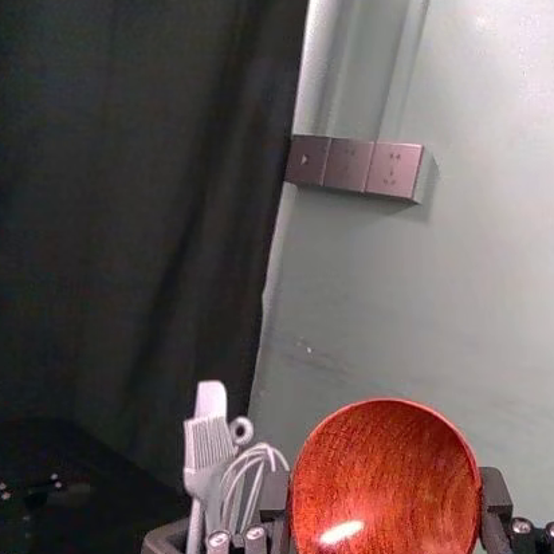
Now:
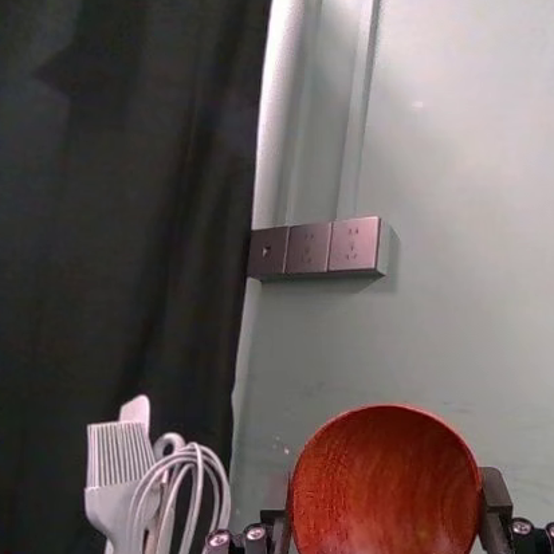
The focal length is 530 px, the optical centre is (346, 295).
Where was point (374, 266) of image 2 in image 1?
[411, 195]
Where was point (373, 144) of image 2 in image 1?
[427, 59]
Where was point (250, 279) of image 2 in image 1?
[287, 183]
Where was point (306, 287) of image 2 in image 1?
[341, 201]
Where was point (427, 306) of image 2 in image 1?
[456, 243]
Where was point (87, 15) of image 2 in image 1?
out of view
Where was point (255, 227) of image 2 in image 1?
[296, 131]
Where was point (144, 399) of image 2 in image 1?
[220, 385]
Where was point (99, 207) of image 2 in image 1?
[145, 105]
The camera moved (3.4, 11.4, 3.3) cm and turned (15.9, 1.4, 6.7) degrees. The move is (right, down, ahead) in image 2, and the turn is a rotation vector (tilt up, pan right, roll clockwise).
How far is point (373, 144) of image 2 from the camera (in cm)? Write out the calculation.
Match in image 1: (427, 59)
Lens distortion: small
With the camera's turn undone = (427, 59) rotated by (-15.9, -1.4, -6.7) degrees = (390, 213)
Parallax in y = 213 − 144 = 69 px
Pixels from centre = 213 − 295 = -82 px
Depth = (focal length × move down − pixels from centre × move ahead) / parallax = (530 × 11.4 − (-82) × 3.3) / 69 = (6042 − (-270.6)) / 69 = 6312.6 / 69 = 91.5 cm
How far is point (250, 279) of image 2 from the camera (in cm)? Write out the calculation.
Match in image 1: (287, 183)
Lens distortion: small
With the camera's turn undone = (287, 183) rotated by (-15.9, -1.4, -6.7) degrees = (271, 340)
Parallax in y = 340 − 279 = 61 px
Pixels from centre = 340 − 295 = 45 px
Depth = (focal length × move down − pixels from centre × move ahead) / parallax = (530 × 11.4 − 45 × 3.3) / 61 = (6042 − 148.5) / 61 = 5893.5 / 61 = 96.6 cm
